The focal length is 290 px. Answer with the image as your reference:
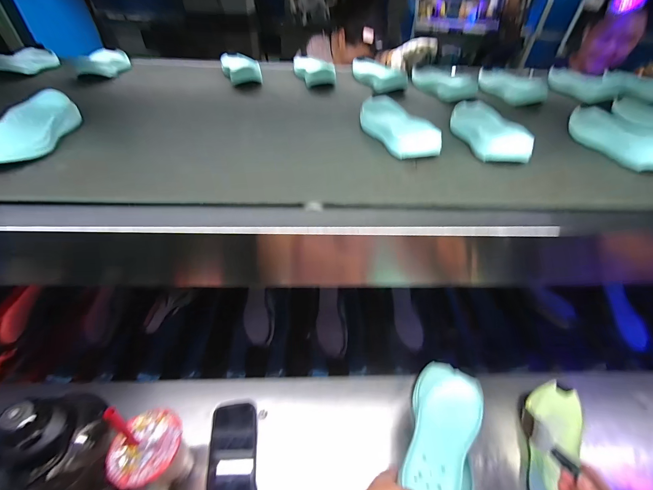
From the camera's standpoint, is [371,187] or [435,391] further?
[435,391]

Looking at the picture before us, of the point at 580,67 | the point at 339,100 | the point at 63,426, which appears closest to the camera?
the point at 63,426

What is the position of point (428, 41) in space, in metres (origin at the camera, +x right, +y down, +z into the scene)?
(0.277, -0.552, 0.791)

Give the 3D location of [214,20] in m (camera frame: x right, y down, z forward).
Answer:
(-0.753, -1.502, 1.957)

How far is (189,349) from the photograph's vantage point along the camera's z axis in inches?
29.05

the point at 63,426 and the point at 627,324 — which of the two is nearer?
the point at 63,426

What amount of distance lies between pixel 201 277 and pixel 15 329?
0.570 metres

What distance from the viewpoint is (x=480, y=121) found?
1.759 ft

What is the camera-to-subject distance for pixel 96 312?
29.64 inches

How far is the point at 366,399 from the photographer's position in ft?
1.995

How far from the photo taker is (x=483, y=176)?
0.447 meters

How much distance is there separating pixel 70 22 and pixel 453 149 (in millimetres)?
1265

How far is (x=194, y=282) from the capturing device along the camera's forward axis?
59.4cm

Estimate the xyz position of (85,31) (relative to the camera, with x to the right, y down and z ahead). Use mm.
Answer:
(-818, -722, 990)

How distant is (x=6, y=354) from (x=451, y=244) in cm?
118.4

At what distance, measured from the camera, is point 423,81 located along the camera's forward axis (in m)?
0.797

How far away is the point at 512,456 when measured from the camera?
53.6 cm

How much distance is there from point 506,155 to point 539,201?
0.327 feet

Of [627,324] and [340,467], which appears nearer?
[340,467]

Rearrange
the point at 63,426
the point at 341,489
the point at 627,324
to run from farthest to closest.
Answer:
1. the point at 627,324
2. the point at 341,489
3. the point at 63,426

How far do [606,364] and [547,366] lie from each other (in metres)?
0.121

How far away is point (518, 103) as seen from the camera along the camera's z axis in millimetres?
728

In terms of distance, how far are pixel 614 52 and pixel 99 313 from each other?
1928 mm
